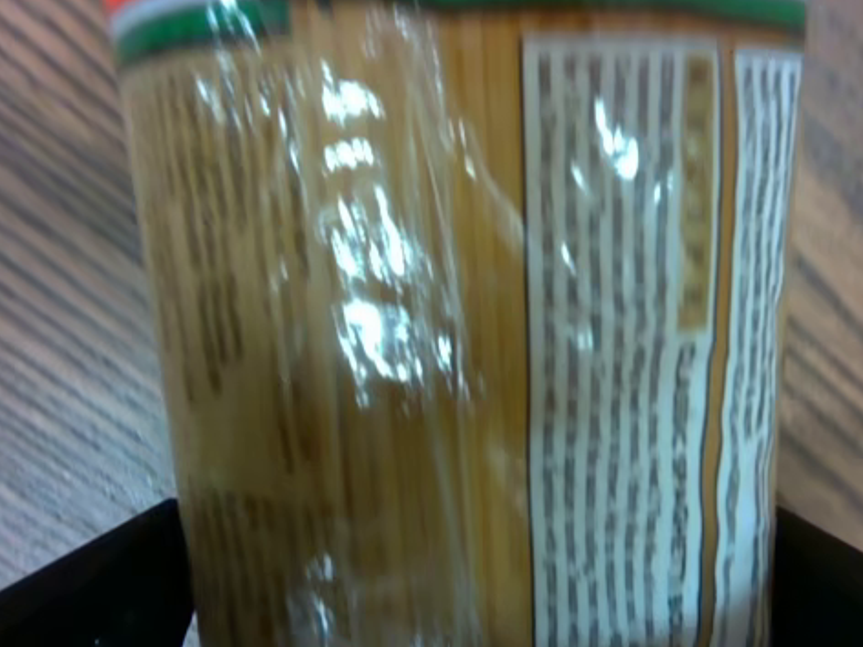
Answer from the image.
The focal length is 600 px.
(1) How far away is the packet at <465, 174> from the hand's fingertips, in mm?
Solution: 62 millimetres.
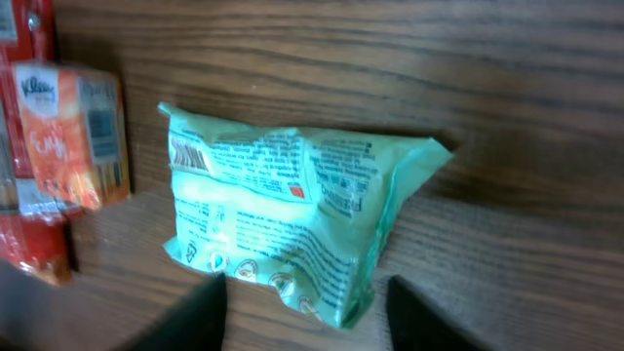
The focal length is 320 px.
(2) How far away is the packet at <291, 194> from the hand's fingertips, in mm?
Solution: 35 millimetres.
